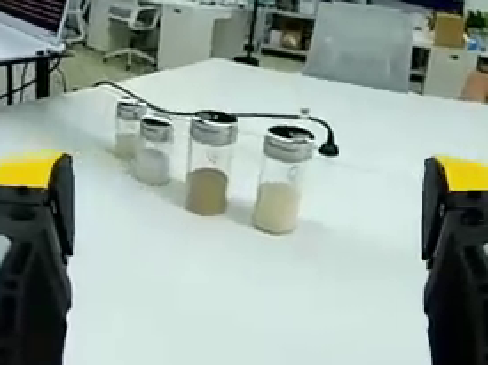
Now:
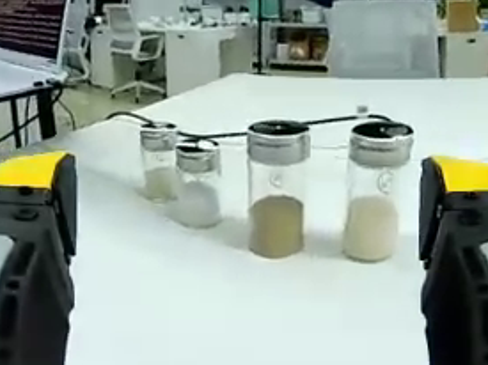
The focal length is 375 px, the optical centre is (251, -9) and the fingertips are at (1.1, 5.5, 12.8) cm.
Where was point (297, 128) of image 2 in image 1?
[230, 120]
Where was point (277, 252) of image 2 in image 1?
[205, 212]
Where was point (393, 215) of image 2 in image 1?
[296, 199]
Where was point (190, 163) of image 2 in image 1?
[150, 134]
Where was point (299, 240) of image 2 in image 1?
[222, 205]
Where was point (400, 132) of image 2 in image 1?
[304, 137]
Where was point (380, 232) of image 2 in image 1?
[285, 211]
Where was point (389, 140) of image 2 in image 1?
[293, 142]
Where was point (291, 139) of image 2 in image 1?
[223, 127]
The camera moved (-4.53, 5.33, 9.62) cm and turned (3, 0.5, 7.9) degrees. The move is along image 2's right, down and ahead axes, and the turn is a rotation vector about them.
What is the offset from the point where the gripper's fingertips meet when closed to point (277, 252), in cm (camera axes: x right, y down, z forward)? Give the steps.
In image 1: (205, 212)
Lens distortion: too large to triangulate
Depth ≈ 27.7 cm
Right of the camera ≈ 2.4 cm
Down from the camera ≈ 23.6 cm
From the fingertips = (right, down, depth) - fingertips = (2.4, 23.6, 27.7) - (1.1, 5.5, 12.8) = (1.3, 18.1, 14.9) cm
If I closed now, would that point be between the fingertips? no
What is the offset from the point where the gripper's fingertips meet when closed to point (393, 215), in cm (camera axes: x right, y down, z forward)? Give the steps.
In image 1: (296, 199)
Lens distortion: too large to triangulate
Depth ≈ 26.1 cm
Right of the camera ≈ 12.1 cm
Down from the camera ≈ 19.2 cm
From the fingertips = (right, down, depth) - fingertips = (12.1, 19.2, 26.1) - (1.1, 5.5, 12.8) = (11.0, 13.7, 13.3) cm
If I closed now, would that point be between the fingertips? no
